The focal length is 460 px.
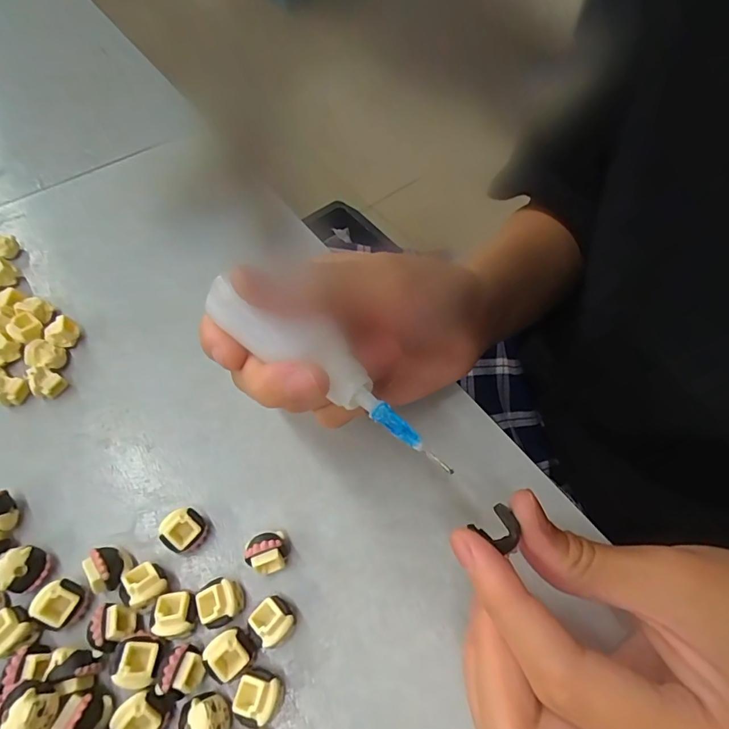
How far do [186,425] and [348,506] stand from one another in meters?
0.09

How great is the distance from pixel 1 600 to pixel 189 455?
83 millimetres

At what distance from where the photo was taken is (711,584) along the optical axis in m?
0.14

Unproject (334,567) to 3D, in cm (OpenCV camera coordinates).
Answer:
(-1.2, 8.4, 18.9)

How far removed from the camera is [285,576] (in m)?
0.19

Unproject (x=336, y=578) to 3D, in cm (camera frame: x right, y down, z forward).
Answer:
(-1.1, 8.8, 18.7)

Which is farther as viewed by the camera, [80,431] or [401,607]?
[80,431]

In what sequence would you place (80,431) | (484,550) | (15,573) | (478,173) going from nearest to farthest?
(484,550)
(15,573)
(80,431)
(478,173)

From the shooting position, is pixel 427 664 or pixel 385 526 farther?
pixel 385 526

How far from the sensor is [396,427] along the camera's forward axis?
143 millimetres

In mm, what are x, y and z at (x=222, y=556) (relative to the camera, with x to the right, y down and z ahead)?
(-59, 80, 190)

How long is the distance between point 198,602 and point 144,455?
73 millimetres

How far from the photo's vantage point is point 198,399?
0.23 m

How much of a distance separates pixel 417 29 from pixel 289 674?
35.2 cm

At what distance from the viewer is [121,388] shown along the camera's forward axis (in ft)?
0.74

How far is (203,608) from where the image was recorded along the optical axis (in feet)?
0.56

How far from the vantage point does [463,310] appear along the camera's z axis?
193 millimetres

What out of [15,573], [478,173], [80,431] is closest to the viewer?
[15,573]

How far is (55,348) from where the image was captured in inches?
8.85

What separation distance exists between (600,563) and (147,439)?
0.19 m

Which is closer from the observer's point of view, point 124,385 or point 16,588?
point 16,588

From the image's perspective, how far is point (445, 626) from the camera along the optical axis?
17.9 cm

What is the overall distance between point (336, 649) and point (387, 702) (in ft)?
0.08
